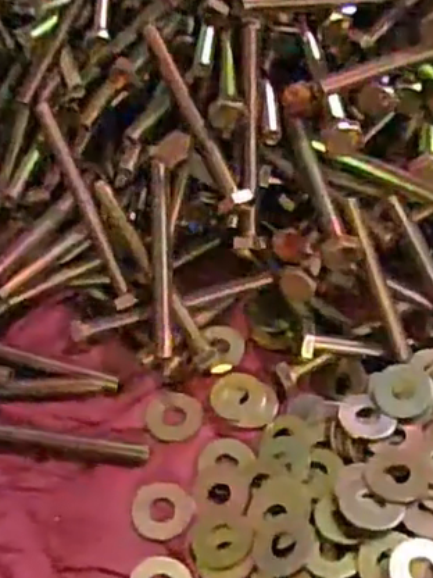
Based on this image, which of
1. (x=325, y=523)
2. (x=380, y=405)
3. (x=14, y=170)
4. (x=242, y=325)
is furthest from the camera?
(x=14, y=170)

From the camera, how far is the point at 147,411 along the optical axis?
1.180 ft

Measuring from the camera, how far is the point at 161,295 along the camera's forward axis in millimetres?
366

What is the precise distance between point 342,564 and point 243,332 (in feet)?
0.40

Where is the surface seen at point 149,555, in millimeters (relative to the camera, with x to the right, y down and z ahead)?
(-26, 104, 318)

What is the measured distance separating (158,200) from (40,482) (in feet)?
0.45

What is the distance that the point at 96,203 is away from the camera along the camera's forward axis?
0.39 m

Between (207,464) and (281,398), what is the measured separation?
0.04 metres

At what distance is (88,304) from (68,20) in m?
0.16

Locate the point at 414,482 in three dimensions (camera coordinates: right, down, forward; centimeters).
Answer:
(7.8, 7.6, 31.4)

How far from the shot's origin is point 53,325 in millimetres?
389

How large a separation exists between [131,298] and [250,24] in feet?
0.47

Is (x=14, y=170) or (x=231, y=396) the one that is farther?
(x=14, y=170)

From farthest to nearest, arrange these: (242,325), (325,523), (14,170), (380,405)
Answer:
(14,170) > (242,325) > (380,405) > (325,523)

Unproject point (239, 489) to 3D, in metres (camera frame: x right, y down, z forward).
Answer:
(0.010, 0.083, 0.333)

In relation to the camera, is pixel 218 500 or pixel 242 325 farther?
pixel 242 325

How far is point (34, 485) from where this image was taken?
1.101ft

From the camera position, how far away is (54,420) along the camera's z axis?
358 millimetres

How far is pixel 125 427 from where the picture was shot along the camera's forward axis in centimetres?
35.5

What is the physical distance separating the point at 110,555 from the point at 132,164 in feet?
0.59

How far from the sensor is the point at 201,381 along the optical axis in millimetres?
367

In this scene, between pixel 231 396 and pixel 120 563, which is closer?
pixel 120 563

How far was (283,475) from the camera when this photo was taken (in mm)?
333
